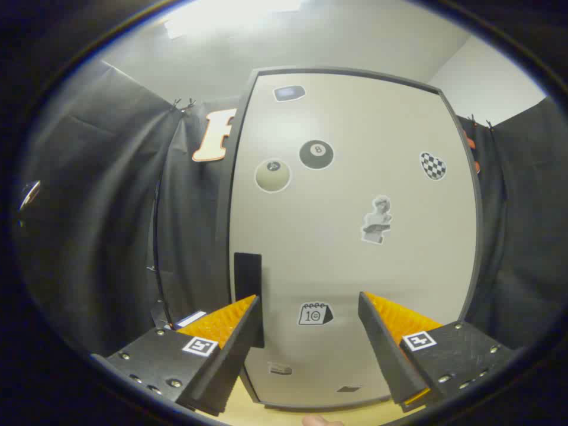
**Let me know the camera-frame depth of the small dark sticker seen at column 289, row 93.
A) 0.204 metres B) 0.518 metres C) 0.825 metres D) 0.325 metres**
A

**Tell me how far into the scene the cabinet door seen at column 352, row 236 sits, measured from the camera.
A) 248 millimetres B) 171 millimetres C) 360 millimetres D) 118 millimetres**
B

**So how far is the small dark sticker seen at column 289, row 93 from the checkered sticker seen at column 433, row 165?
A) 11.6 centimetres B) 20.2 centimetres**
B

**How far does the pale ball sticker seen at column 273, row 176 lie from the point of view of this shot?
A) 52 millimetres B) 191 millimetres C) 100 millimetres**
B

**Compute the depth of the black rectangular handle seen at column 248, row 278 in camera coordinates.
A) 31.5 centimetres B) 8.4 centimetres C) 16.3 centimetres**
C

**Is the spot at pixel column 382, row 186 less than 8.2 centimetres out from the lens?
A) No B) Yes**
A

